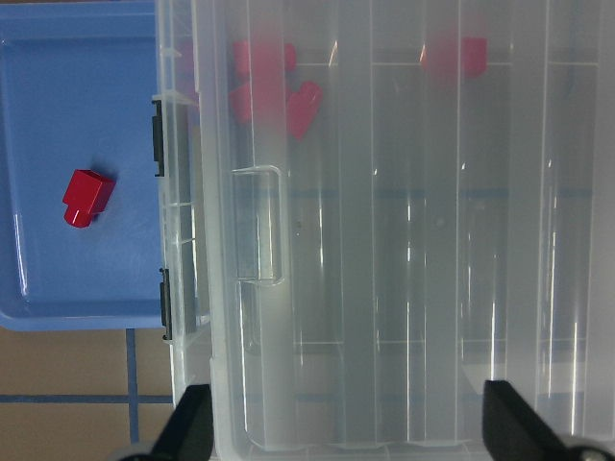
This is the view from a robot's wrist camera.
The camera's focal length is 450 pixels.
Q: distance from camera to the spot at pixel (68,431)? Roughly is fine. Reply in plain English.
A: Approximately 51 cm.
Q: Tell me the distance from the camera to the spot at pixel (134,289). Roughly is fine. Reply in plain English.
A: Estimated at 49 cm.
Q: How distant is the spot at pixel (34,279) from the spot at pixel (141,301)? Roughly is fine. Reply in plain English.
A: My estimate is 12 cm.
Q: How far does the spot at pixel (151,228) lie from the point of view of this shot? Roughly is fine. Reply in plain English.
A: It's about 49 cm away.
